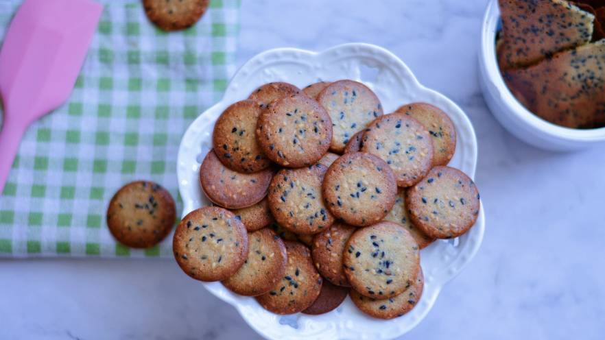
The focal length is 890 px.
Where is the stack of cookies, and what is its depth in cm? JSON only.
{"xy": [326, 199], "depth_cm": 57.7}
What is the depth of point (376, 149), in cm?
58.4
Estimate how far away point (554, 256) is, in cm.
67.7
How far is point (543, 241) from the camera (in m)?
0.677
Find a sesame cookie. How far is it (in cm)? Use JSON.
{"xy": [381, 260], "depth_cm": 58.2}
